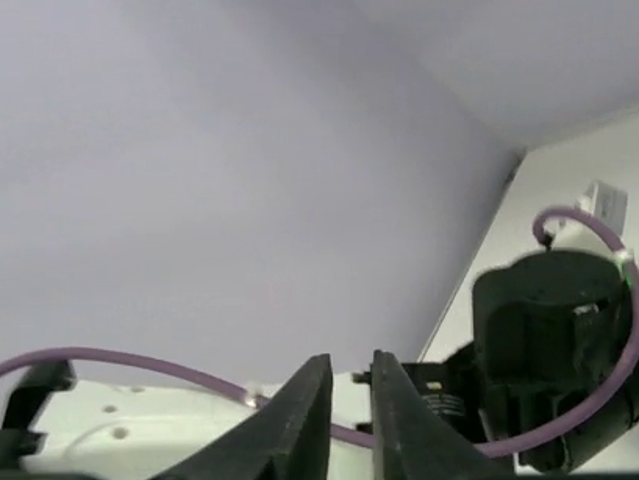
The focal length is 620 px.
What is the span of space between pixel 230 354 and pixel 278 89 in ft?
1.162

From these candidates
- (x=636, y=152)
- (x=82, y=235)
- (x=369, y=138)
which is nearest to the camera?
(x=636, y=152)

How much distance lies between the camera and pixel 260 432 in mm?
95

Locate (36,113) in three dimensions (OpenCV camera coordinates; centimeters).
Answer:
(-31.5, -14.0, 73.1)

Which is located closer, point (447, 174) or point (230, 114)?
point (230, 114)

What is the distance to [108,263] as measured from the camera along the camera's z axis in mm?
747

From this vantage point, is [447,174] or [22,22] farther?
[447,174]

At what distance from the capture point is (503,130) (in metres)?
0.945

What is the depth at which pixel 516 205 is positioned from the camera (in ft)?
2.790

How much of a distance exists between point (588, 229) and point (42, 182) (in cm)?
60.2

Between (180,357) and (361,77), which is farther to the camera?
(361,77)

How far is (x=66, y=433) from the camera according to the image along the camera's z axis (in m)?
0.313

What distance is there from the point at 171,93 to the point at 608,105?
0.556 metres

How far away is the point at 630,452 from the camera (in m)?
0.454

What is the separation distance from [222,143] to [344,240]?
204mm

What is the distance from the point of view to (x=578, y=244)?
0.333 meters

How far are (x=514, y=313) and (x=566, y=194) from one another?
1.751 feet

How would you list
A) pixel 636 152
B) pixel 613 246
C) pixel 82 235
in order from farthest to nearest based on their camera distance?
1. pixel 82 235
2. pixel 636 152
3. pixel 613 246

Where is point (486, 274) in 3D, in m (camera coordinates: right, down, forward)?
(0.083, 0.017, 0.302)

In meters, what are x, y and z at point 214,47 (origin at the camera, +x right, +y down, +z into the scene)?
(-0.132, -0.245, 0.826)

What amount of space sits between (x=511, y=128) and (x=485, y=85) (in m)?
0.088

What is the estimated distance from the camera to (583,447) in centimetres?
30.1

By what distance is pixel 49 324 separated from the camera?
0.707 metres
